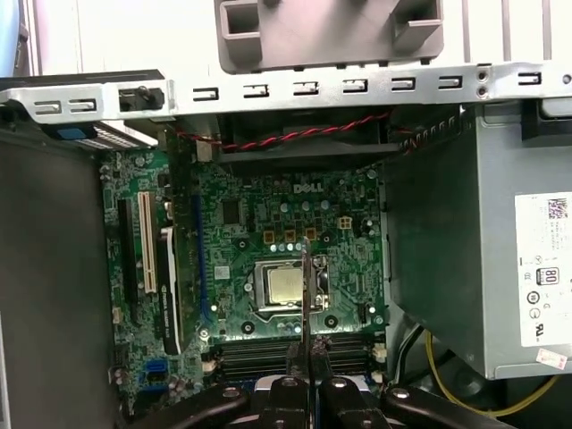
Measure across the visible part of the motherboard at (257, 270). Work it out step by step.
Real size ≈ 24.3 cm
Endpoints: (110, 278), (382, 265)
Size in pixels = √((382 - 110)² + (278 - 265)²) = 272 px
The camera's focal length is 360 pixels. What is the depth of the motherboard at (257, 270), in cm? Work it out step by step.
Depth = focal length × real size / size in pixels = 360 × 24.3 / 272 = 32.2 cm
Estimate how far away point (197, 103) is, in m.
0.15
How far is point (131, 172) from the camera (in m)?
0.31
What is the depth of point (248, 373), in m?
0.31
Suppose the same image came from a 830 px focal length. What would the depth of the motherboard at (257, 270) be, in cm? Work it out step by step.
Depth = focal length × real size / size in pixels = 830 × 24.3 / 272 = 74.2 cm
